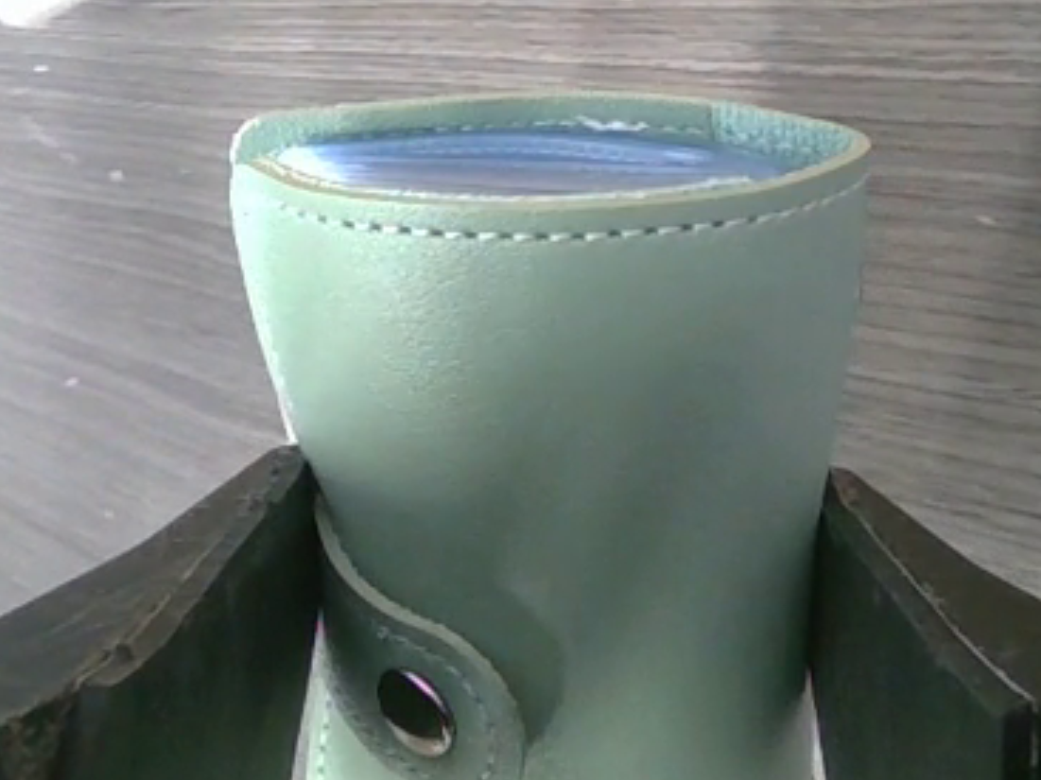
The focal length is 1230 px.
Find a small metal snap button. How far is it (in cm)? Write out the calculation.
Pixel: (418, 716)
Opposite edges: (390, 669), (441, 755)
Apparent size = √((441 − 390)² + (755 − 669)²) = 100 px
True size ≈ 1.0 cm
Distance = focal length × true size ÷ apparent size = 1230 × 1.0 ÷ 100 = 12.3 cm
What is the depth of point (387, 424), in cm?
11.3
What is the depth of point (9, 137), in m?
0.410
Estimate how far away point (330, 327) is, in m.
0.113
